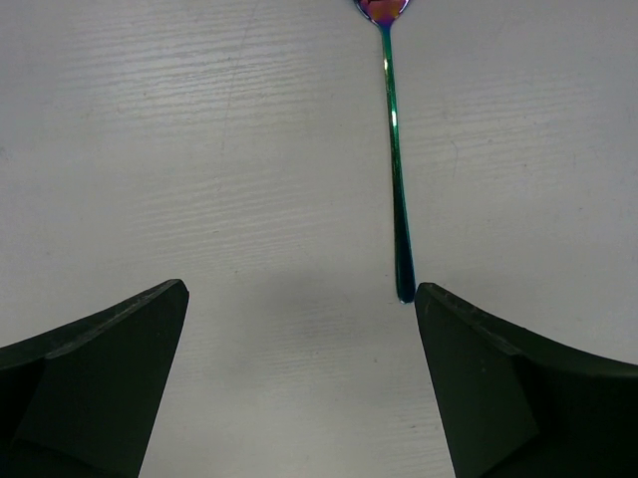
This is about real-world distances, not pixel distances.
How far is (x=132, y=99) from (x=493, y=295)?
23.7 cm

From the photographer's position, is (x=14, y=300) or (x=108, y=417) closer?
(x=108, y=417)

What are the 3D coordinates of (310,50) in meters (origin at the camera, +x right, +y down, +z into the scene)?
(-0.002, -0.104, 0.206)

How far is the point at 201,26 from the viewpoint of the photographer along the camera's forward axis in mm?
204

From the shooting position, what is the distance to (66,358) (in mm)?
79

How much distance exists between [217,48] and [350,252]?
133 mm

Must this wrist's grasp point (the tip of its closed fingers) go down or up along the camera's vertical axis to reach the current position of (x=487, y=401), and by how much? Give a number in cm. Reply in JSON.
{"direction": "down", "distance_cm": 1.9}

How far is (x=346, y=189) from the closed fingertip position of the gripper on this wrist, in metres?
0.09

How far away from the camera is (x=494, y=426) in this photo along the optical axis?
86 mm

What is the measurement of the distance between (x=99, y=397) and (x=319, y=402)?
18.0 cm

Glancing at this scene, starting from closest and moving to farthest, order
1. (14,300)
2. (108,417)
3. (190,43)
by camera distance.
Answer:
(108,417) < (190,43) < (14,300)

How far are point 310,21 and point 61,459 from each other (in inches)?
8.27

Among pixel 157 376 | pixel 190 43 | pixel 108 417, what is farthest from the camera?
pixel 190 43

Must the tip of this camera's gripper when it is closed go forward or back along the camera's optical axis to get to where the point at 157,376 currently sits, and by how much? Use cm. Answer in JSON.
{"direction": "back", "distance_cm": 2.6}

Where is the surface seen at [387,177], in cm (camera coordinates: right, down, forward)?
(4.1, -3.8, 22.0)

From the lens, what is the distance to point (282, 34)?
0.20 m

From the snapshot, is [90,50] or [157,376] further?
[90,50]

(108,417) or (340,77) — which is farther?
(340,77)

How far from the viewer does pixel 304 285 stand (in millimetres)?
233

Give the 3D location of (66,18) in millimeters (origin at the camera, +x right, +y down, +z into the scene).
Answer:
(-131, -120, 203)

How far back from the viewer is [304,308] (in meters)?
0.24

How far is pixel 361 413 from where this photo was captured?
0.25 m

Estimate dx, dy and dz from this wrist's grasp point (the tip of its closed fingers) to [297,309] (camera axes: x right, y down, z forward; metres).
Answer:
(-0.005, 0.022, 0.087)

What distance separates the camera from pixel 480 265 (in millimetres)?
231

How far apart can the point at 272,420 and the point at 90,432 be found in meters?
0.18

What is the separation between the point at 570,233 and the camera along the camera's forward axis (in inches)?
8.91

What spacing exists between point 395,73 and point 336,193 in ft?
0.24
